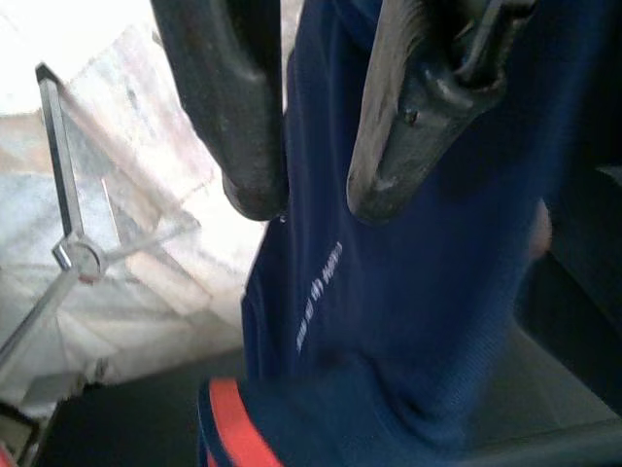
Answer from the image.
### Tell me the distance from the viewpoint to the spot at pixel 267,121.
0.061 m.

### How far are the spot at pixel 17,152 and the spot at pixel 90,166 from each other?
0.142 m.

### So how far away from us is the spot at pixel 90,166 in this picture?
0.822 m.

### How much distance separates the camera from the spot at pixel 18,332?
0.487 m.

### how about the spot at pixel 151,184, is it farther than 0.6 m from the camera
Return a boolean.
True

